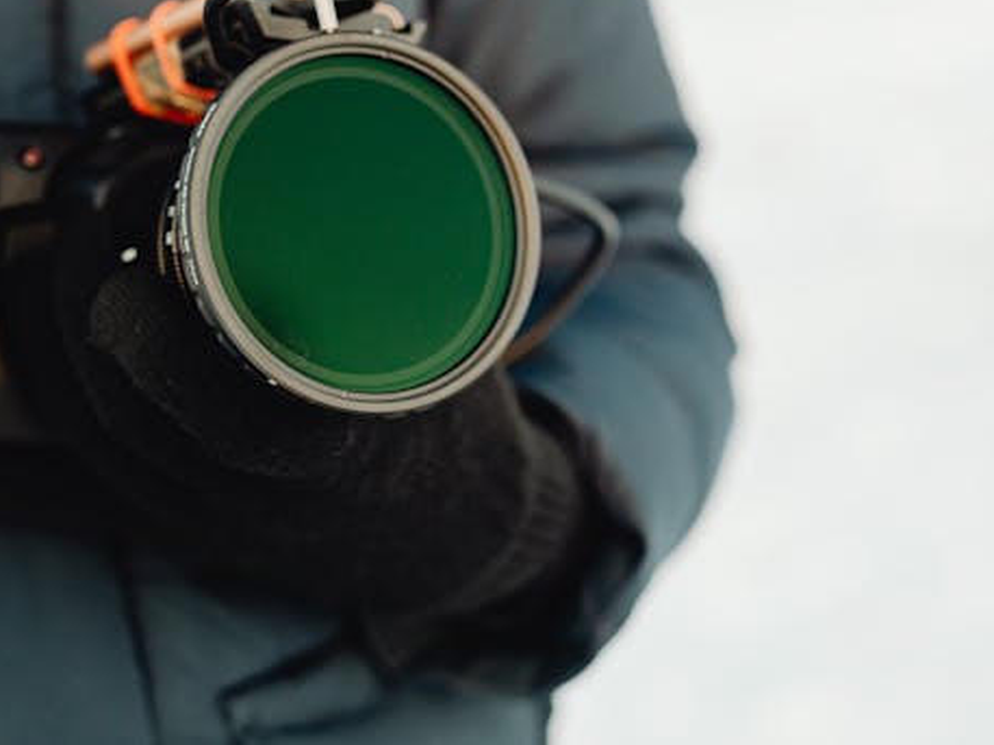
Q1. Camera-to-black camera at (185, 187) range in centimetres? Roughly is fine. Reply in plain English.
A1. The depth is 60 centimetres.

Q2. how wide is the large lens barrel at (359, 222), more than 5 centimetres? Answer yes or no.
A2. yes

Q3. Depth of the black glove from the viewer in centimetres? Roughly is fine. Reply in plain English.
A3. The depth is 64 centimetres.

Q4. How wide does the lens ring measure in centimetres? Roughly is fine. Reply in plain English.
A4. Somewhere near 8 centimetres.

